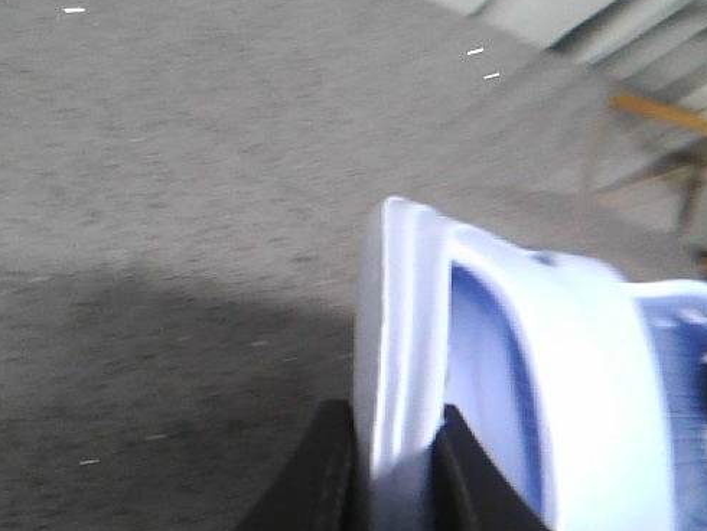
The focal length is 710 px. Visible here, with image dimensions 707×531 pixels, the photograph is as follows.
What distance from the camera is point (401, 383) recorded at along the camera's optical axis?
0.104 m

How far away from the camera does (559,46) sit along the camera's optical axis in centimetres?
83.9

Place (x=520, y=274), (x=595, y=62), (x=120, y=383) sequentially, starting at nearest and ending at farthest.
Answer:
(x=520, y=274)
(x=120, y=383)
(x=595, y=62)

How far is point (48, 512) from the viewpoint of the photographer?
9.32 inches

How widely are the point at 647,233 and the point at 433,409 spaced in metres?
0.743

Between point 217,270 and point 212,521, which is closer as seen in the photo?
point 212,521

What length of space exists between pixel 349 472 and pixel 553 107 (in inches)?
27.74

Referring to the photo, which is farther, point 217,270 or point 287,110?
point 287,110

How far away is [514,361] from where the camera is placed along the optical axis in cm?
15.5

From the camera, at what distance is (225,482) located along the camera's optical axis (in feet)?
0.933

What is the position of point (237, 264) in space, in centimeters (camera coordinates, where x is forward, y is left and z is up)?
(33.9, 5.5, 0.0)

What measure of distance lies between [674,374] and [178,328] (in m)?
0.197

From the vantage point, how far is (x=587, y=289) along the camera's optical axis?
0.528 ft

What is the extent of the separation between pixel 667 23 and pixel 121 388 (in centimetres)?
84.7

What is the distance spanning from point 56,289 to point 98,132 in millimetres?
80

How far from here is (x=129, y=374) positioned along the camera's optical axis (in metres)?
0.277

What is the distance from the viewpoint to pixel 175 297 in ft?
1.006

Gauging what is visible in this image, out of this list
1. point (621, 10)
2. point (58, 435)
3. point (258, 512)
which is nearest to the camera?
point (258, 512)

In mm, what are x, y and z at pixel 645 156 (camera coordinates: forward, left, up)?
(903, -378, 141)

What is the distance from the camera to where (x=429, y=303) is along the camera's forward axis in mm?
115

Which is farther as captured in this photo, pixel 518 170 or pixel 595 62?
pixel 595 62

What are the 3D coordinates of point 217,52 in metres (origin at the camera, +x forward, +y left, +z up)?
(0.395, 0.075, 0.117)

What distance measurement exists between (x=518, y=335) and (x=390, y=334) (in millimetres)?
48
